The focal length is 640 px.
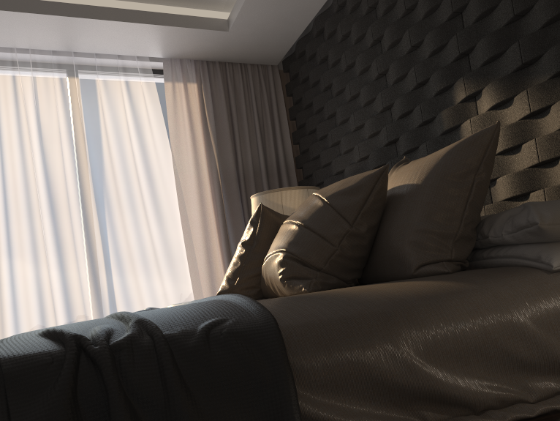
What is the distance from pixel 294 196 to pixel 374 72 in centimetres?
86

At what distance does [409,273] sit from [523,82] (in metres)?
1.06

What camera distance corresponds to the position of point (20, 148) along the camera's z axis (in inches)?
174

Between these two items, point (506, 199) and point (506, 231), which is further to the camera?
point (506, 199)

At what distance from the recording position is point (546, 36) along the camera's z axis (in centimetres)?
238

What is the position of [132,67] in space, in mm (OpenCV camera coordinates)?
(-1075, -1045, 4856)

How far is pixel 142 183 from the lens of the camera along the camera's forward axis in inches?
189

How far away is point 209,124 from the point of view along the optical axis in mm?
4988

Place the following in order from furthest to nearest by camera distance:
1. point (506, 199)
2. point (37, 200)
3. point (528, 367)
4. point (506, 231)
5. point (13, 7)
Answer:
1. point (37, 200)
2. point (13, 7)
3. point (506, 199)
4. point (506, 231)
5. point (528, 367)

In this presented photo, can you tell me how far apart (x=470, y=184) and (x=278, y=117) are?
3342mm

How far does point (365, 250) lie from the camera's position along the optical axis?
222cm

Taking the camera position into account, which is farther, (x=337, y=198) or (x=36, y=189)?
(x=36, y=189)

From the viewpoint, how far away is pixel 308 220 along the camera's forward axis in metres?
2.22

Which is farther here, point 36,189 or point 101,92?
point 101,92

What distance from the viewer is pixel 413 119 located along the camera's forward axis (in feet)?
11.1

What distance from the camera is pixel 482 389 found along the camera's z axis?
1480mm

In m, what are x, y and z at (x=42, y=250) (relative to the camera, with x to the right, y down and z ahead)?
(-1.55, 0.26, 4.33)

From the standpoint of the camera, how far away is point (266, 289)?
2.52 metres

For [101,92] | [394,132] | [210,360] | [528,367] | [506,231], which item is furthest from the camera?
[101,92]

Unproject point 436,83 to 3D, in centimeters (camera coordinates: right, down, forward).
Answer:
(76, -61, 308)

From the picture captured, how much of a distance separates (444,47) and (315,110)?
1666 mm

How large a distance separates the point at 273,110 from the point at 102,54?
4.45ft

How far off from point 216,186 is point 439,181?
2.98 metres
